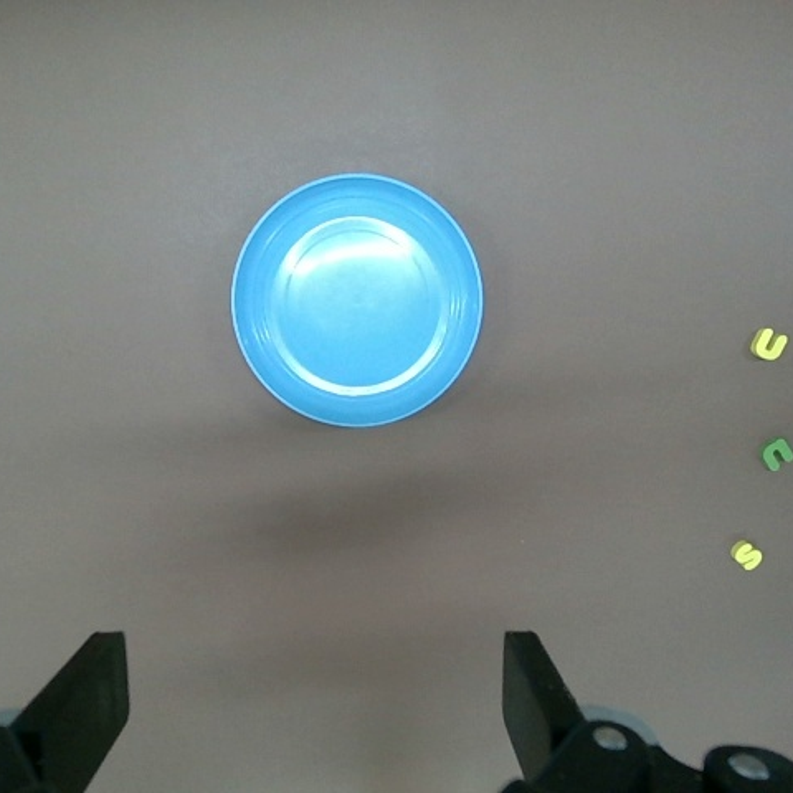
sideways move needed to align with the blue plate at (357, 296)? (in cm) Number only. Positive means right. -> 1.0
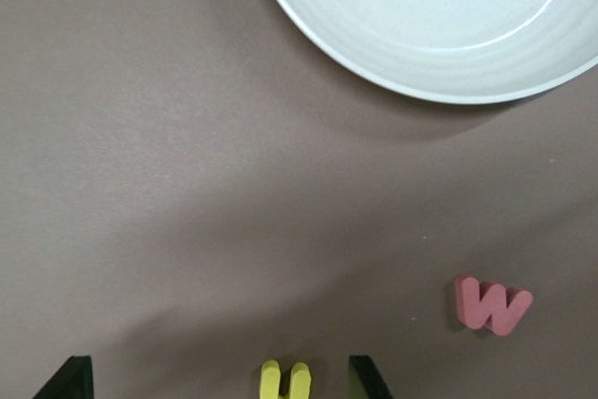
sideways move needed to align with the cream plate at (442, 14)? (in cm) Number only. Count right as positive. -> 10.0
